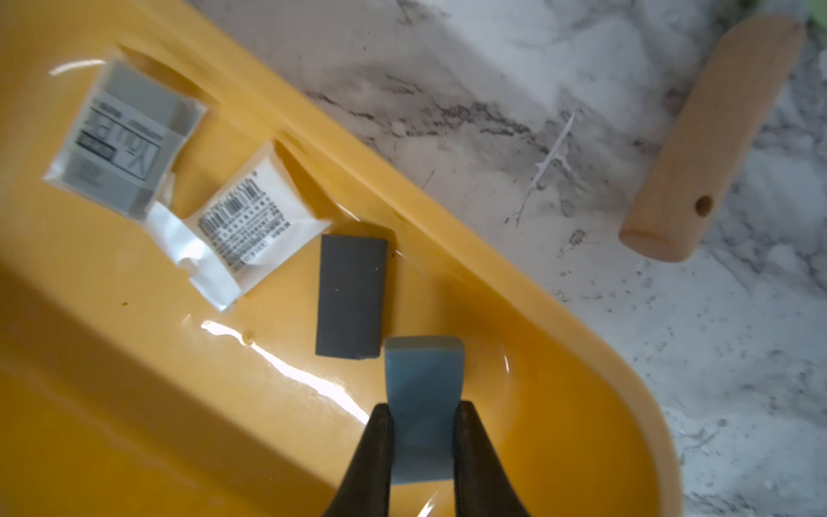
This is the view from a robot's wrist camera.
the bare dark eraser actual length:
1.7 in
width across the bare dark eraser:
1.0 in
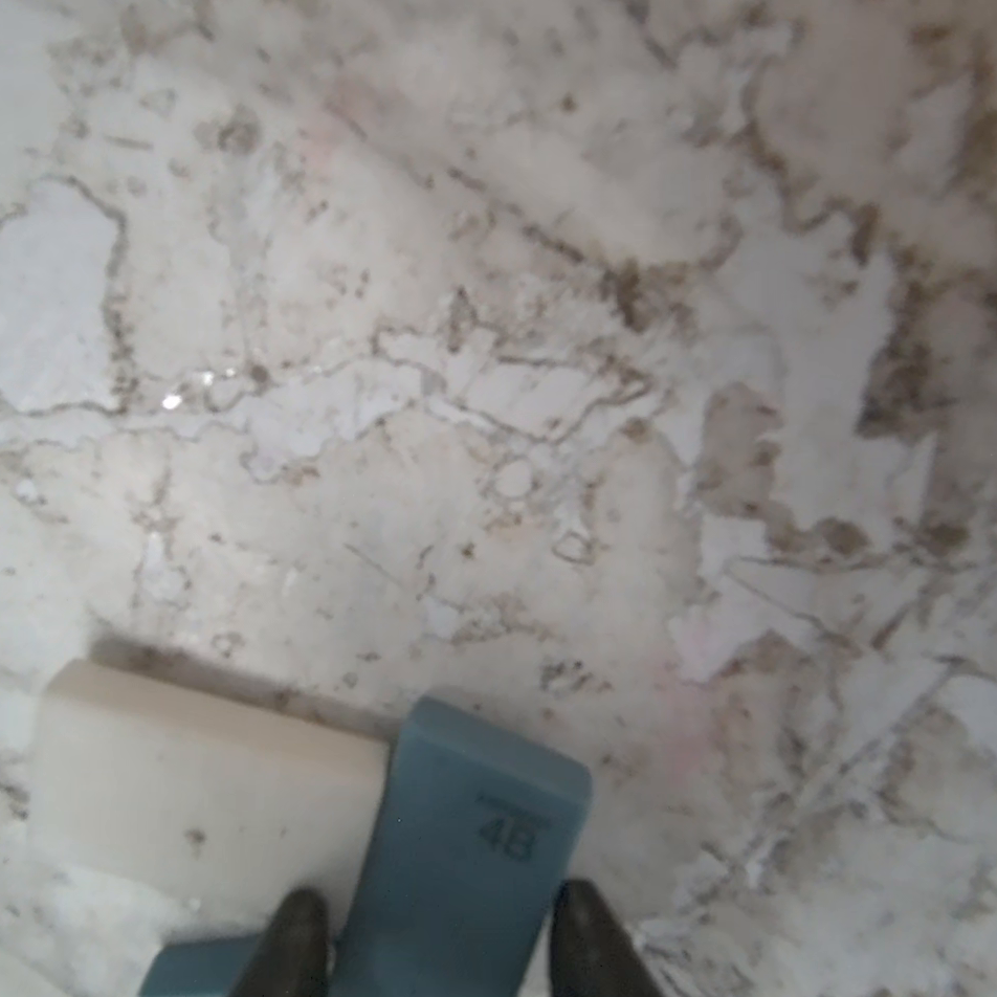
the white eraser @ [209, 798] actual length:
1.8 in
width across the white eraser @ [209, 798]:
1.0 in
